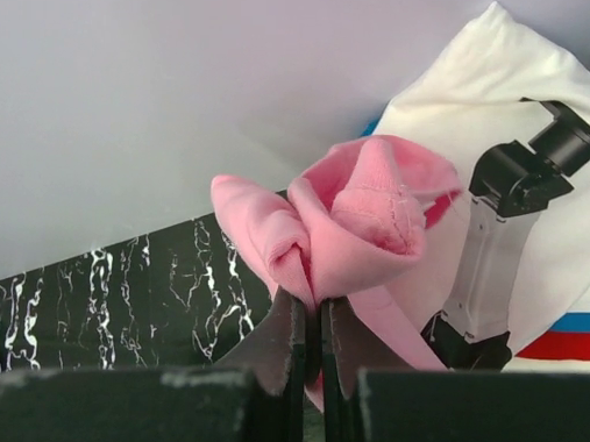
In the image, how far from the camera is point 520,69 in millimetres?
317

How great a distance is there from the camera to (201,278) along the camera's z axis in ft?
1.870

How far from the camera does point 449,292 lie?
31.5 centimetres

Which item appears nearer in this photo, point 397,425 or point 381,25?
point 397,425

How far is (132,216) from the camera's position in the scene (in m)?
0.571

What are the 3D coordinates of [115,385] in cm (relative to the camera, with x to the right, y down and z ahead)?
(-1.3, 1.2, 3.4)

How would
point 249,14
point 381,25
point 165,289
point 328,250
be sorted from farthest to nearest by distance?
1. point 165,289
2. point 381,25
3. point 249,14
4. point 328,250

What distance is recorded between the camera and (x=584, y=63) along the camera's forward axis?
38.1 cm

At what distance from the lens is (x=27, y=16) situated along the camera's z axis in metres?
0.273

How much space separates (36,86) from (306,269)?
0.976 feet

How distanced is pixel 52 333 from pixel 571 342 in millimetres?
639

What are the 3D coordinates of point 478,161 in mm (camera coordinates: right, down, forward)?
(136, -44, 330)

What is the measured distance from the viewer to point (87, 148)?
1.357ft

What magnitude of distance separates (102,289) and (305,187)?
22.61 inches

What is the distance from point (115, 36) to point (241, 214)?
213mm

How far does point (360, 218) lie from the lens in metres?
0.124

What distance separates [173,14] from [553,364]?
381 mm

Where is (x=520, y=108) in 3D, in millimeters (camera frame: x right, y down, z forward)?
(167, -83, 328)

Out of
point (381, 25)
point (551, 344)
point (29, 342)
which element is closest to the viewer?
point (381, 25)

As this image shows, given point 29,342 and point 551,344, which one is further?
point 29,342

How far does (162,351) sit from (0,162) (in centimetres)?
27.8

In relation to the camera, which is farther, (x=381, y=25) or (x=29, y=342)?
(x=29, y=342)

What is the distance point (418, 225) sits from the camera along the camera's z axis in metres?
0.125
